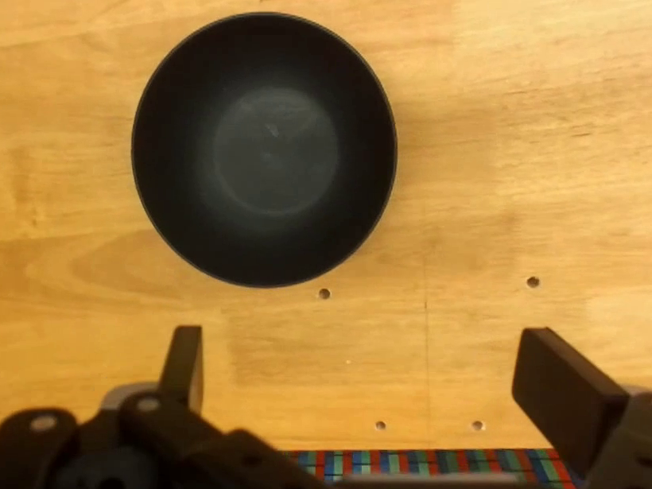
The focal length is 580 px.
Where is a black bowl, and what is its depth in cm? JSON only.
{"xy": [263, 138], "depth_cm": 44.5}
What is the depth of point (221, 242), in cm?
44.3
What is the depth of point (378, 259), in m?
0.467
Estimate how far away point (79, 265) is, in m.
0.510
